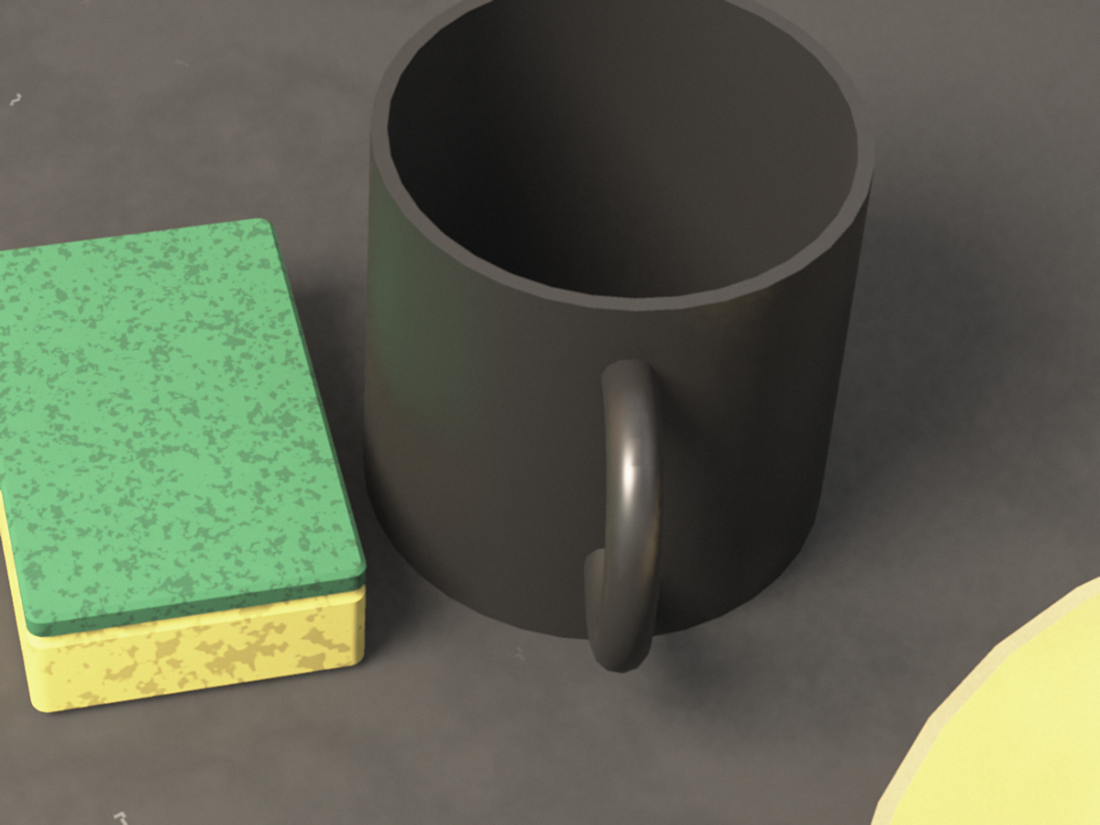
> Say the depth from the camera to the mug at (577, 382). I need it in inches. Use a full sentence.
The mug at (577, 382) appears at a camera distance of 24.4 inches.
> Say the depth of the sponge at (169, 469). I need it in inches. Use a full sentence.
The sponge at (169, 469) appears at a camera distance of 25.8 inches.
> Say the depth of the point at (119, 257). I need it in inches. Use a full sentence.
The point at (119, 257) appears at a camera distance of 27.3 inches.
